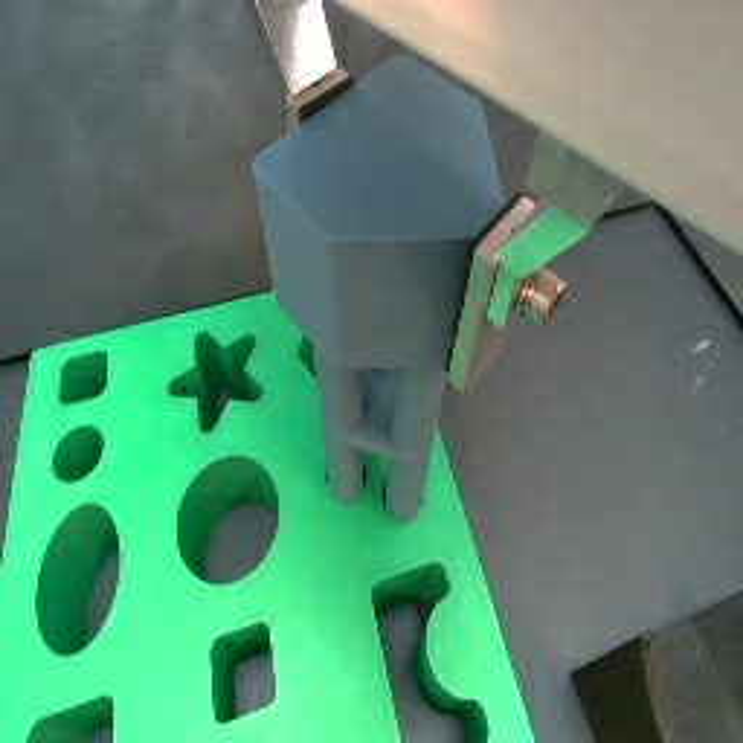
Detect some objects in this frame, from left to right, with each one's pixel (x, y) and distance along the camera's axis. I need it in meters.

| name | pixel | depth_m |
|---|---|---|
| green shape sorting board | [137, 442] | 0.255 |
| dark gray block | [375, 210] | 0.125 |

